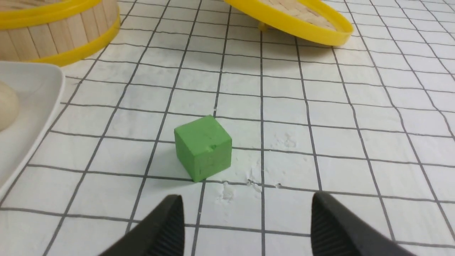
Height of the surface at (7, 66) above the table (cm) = 1.9
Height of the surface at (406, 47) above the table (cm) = 0.0
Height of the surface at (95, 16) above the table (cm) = 3.9
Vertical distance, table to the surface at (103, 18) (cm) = 3.1
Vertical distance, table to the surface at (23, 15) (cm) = 6.2
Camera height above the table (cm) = 21.2
